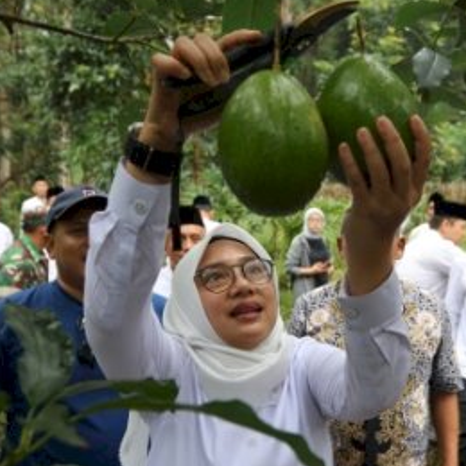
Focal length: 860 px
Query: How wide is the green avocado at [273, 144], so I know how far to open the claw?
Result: 0.13 meters
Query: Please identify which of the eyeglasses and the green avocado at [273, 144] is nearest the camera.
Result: the green avocado
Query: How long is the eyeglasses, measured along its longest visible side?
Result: 0.15 meters
